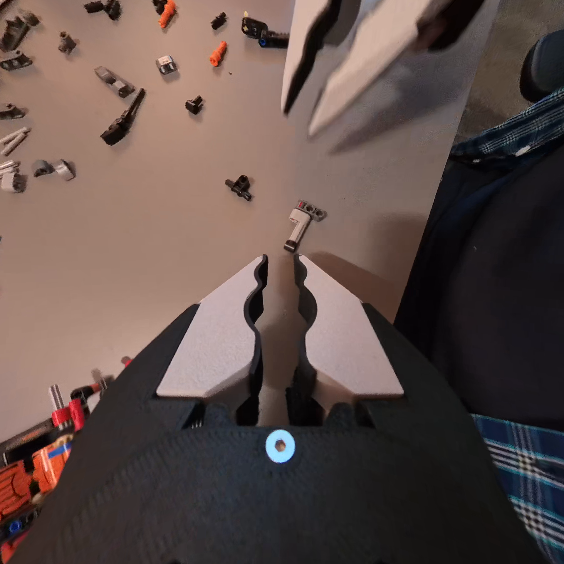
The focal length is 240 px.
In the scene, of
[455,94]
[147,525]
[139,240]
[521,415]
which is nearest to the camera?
[147,525]

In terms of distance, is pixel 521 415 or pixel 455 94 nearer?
pixel 521 415

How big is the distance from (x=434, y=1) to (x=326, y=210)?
0.367 feet

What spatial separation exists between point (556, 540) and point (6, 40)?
47.2 cm

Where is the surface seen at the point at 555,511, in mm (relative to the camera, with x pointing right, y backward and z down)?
(101, -88, 85)

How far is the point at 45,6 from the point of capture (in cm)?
21.9

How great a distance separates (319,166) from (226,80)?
115mm

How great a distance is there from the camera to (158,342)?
0.255 ft

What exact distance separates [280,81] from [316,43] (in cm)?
9.0

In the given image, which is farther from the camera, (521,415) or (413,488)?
(521,415)

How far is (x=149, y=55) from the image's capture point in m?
0.212

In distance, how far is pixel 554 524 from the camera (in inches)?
3.39

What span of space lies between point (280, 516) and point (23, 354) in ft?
0.724

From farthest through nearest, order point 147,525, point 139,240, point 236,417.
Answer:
point 139,240 > point 236,417 > point 147,525

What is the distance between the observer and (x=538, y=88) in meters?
0.209

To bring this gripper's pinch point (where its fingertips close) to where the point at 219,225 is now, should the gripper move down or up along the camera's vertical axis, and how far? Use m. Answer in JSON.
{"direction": "up", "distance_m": 0.029}

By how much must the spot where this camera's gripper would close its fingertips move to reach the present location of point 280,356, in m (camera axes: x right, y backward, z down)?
(-0.001, -0.017, 0.068)

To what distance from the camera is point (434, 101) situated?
8.15 inches

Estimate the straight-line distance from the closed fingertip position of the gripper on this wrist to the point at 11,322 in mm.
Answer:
200

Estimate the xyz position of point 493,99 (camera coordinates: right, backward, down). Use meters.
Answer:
(0.974, -1.092, -0.844)

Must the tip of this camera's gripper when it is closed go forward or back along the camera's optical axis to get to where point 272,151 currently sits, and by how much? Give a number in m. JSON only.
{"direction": "forward", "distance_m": 0.046}

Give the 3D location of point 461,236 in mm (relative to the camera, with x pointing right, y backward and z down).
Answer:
(129, -170, -33)

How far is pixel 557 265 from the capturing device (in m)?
0.117

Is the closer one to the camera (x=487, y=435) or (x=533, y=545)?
(x=533, y=545)

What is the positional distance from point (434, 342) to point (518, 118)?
20.4 cm

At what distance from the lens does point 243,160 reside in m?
0.195

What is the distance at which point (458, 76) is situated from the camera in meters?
0.211
